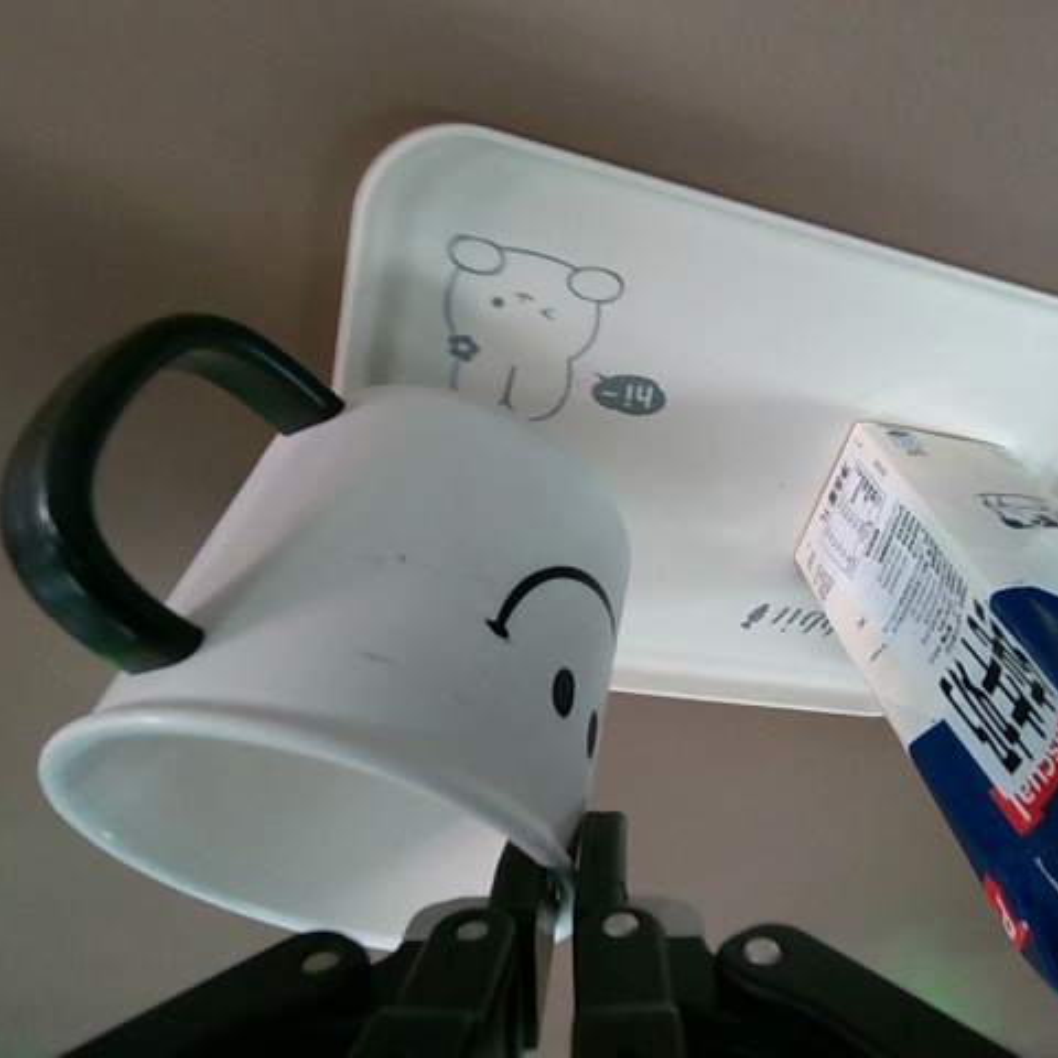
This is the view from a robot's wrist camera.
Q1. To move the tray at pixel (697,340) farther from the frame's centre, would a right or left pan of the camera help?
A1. left

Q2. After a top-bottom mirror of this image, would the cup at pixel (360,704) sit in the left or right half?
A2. left

